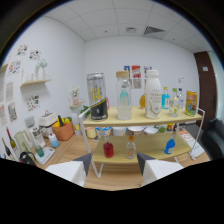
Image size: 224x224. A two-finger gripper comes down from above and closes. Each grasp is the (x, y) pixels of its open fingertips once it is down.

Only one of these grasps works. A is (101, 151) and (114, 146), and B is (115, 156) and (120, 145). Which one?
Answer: A

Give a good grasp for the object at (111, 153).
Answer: [[100, 148], [116, 150]]

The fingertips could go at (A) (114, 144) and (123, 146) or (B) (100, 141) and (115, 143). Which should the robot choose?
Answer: B

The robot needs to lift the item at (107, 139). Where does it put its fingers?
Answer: [[99, 141], [115, 144]]

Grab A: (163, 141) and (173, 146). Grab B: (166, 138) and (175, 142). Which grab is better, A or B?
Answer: B

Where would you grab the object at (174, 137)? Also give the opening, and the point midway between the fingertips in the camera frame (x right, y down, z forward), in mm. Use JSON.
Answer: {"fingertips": [[167, 138], [176, 141]], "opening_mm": 43, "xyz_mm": [237, 108, 272]}

